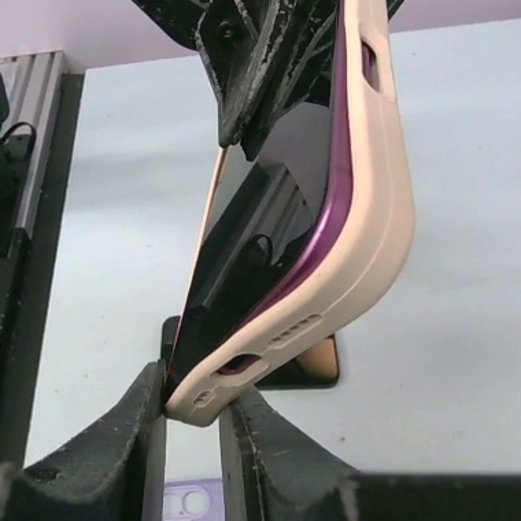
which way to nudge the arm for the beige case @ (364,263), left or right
Right.
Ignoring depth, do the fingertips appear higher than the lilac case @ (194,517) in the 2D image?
Yes.
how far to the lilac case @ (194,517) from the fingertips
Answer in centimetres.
~26.2 cm.
